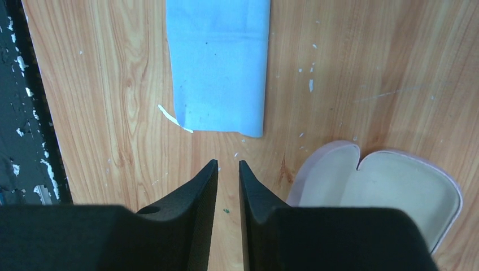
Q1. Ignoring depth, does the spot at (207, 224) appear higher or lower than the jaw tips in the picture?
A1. Lower

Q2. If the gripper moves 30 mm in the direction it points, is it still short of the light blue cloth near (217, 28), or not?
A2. Yes

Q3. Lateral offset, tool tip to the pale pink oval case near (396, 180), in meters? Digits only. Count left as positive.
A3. -0.126

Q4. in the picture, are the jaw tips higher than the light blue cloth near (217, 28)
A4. No

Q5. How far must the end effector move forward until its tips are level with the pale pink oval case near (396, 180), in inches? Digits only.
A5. 0.4

